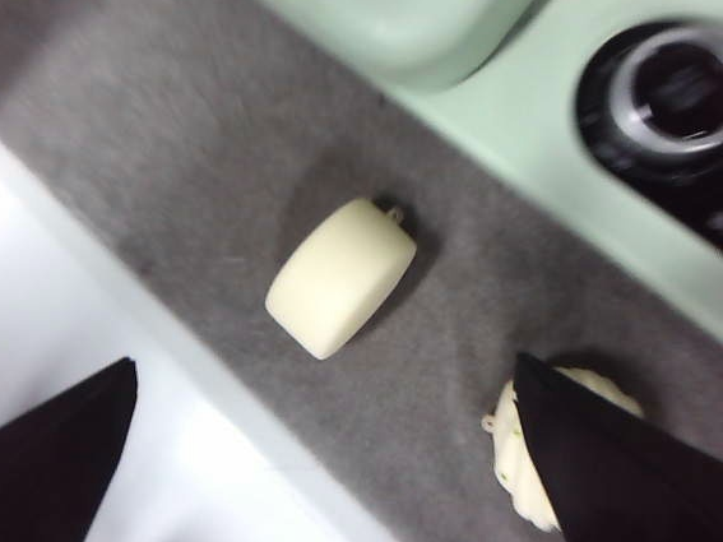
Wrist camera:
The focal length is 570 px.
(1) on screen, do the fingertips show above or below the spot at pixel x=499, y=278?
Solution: In the shot, the fingertips are below the spot at pixel x=499, y=278.
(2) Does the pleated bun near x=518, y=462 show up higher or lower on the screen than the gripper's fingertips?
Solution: In the picture, the pleated bun near x=518, y=462 appears lower than the gripper's fingertips.
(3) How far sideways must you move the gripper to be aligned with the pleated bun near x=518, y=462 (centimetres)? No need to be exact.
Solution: About 7 cm to the right, I think.
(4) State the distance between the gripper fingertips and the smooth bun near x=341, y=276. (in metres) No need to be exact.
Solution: About 0.09 m straight-line.
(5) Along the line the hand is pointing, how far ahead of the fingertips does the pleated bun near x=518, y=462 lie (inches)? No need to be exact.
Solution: Roughly 2 in ahead of the tips.
